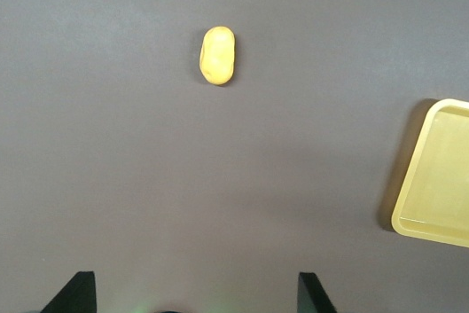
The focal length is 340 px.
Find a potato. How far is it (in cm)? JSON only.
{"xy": [218, 56], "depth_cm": 55.2}
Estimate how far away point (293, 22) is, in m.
0.592
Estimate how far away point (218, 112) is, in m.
0.628
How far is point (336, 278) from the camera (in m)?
0.693
